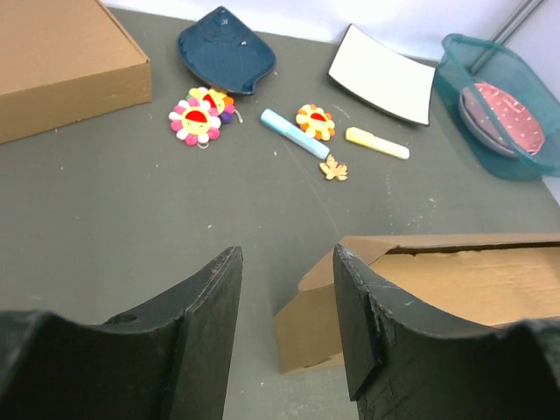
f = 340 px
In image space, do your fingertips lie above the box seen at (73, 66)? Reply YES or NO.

NO

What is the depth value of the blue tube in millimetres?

520 mm

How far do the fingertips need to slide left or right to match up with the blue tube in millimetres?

left: 16 mm

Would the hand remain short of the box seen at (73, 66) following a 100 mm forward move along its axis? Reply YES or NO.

YES

